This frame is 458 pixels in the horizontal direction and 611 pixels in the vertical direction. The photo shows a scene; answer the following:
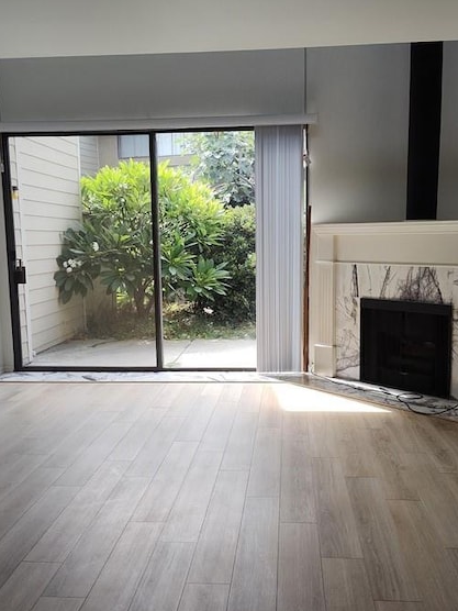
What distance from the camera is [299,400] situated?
469 centimetres

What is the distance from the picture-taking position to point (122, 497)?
3.01 metres

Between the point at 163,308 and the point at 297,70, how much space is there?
2.58m

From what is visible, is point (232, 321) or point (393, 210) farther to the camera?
point (232, 321)

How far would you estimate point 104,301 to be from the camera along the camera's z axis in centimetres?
603

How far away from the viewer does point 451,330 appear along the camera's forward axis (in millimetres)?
4567

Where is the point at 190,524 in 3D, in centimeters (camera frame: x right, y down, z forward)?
(-17, 98, 270)

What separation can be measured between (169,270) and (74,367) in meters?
1.37

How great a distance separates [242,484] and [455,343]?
2.27 metres

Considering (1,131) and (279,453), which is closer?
(279,453)

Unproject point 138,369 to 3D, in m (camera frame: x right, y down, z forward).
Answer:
(-0.87, 0.62, 5.83)

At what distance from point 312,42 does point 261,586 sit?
2665 millimetres

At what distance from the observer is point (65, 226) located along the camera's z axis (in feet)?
19.7

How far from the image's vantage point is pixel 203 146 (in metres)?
6.35

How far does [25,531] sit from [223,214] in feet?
15.0

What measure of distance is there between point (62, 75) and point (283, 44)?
2.99 metres

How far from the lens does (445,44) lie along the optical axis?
5.11 m

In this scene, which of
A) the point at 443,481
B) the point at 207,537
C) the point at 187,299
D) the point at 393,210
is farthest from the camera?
the point at 187,299

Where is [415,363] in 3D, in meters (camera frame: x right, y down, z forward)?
(1.50, 0.46, 4.80)

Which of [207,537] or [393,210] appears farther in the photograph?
[393,210]

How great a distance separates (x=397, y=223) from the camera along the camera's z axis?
4.67 m

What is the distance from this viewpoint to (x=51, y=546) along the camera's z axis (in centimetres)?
253

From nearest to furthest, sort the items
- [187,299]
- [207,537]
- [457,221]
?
[207,537]
[457,221]
[187,299]
